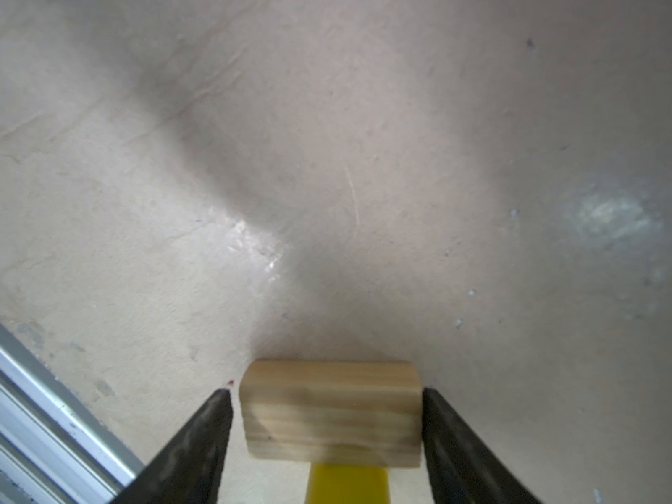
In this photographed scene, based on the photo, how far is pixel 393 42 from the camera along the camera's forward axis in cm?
7.9

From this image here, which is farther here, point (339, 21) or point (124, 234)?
point (124, 234)

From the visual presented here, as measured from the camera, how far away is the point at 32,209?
0.101 m

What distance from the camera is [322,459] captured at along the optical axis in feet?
0.330

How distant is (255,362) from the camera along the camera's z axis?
0.106m

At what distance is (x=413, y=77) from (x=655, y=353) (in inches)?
4.35

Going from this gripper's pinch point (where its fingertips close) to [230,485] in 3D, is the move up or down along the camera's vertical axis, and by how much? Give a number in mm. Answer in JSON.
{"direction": "down", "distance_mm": 47}

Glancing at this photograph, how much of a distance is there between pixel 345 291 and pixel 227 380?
0.196 feet

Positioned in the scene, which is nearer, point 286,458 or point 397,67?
point 397,67

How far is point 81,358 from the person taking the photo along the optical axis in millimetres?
116

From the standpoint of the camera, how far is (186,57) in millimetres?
84

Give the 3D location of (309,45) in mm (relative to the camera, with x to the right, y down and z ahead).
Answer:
(-8, -56, 80)

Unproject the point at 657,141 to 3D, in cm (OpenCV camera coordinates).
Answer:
(8.7, -2.8, 8.0)

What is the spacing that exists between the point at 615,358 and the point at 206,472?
0.130m

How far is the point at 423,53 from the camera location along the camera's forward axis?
7.9 centimetres

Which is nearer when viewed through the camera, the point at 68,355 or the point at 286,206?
the point at 286,206

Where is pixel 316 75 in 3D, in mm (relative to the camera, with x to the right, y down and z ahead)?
(-6, -48, 82)

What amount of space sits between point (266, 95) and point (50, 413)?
6.47 inches

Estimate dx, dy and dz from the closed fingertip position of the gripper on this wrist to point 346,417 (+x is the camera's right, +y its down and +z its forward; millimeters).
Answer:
(8, 2, 0)

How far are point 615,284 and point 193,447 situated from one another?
0.127 m

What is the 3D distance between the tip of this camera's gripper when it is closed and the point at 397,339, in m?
0.033

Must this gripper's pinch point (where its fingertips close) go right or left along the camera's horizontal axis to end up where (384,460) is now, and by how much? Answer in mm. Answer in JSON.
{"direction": "right", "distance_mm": 21}

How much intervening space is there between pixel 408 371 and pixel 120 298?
11.0 centimetres

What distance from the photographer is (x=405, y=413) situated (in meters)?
0.092

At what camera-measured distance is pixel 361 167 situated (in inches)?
3.45
